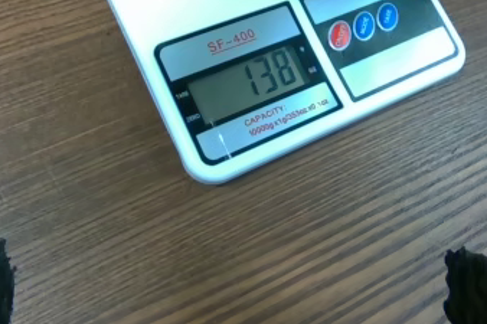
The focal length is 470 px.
Q1. I'm about to grab the display. How wide is it in m?
A1. 0.019 meters, roughly.

Q2. Along whichever side is longest, how long is the display in m?
A2. close to 0.050 meters

Q3. Please tell me the depth of the scale as seen from the camera. Answer in m.
A3. Maybe 0.211 meters.

